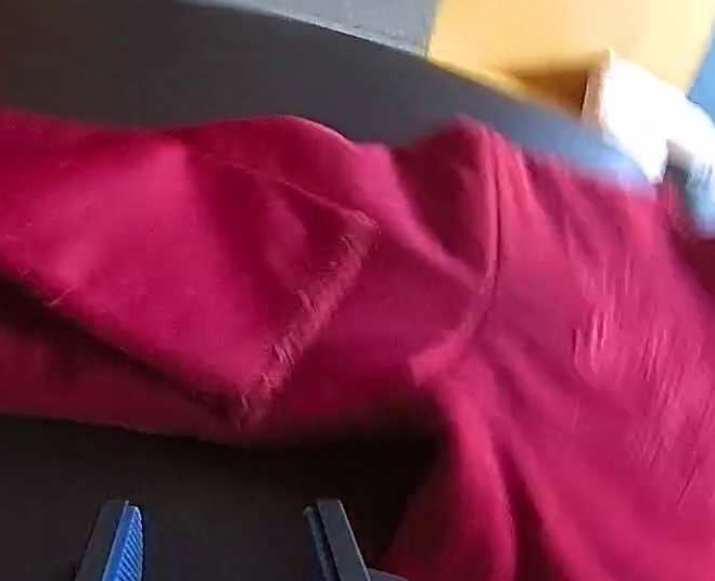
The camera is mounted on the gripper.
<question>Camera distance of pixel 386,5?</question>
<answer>872 mm</answer>
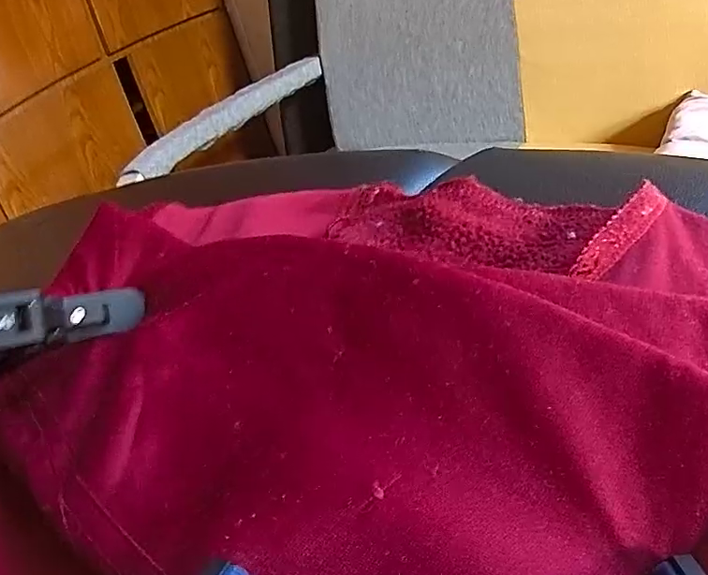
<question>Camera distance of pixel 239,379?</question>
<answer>145 mm</answer>
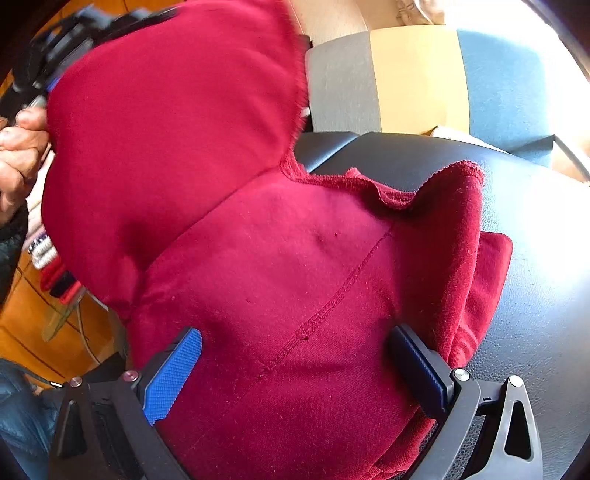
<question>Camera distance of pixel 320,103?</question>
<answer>885 mm</answer>
